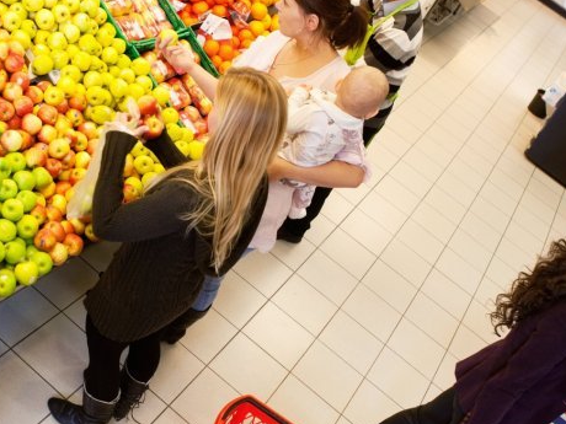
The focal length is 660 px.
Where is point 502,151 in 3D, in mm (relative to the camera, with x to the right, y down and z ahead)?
(2296, -633, 7338)

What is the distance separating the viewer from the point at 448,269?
539 cm

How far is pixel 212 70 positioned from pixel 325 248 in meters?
1.61

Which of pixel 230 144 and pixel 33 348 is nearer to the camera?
pixel 230 144

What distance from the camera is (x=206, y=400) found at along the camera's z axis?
3450 millimetres

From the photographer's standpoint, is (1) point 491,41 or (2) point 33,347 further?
(1) point 491,41

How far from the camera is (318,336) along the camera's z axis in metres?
4.19

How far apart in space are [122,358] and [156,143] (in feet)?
4.39

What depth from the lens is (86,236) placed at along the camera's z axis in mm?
3034

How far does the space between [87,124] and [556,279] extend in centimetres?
208

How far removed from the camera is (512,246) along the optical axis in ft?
20.0

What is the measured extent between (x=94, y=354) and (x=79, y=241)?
1.83 ft

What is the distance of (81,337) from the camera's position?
337 centimetres

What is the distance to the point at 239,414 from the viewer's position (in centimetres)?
301

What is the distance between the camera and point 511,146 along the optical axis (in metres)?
7.51

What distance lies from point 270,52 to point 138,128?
3.36 ft

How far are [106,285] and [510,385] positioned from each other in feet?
5.11

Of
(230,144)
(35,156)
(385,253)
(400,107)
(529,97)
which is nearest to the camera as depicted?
(230,144)

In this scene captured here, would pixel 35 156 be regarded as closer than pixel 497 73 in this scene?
Yes

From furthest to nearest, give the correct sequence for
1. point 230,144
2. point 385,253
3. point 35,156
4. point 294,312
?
1. point 385,253
2. point 294,312
3. point 35,156
4. point 230,144

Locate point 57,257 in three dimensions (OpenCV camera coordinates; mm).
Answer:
(-991, 200, 2820)

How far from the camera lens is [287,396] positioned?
12.3 ft

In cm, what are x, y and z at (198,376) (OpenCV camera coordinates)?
(-46, 89, 354)
